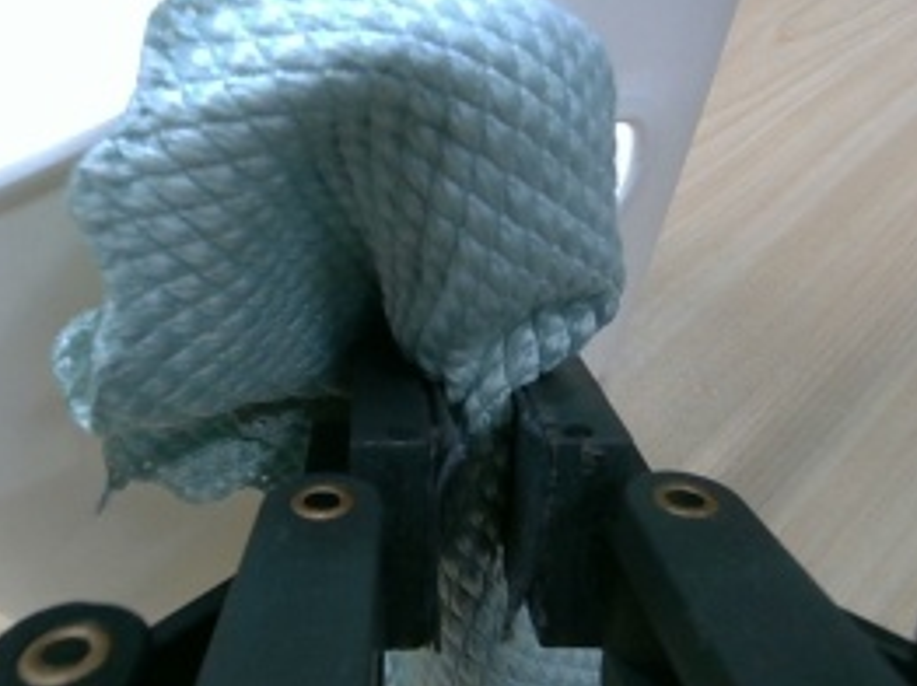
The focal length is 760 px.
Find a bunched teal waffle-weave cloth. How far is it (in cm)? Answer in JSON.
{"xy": [407, 201], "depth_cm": 8.0}
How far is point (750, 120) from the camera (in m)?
0.294
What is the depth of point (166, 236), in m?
0.076
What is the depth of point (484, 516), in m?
0.090
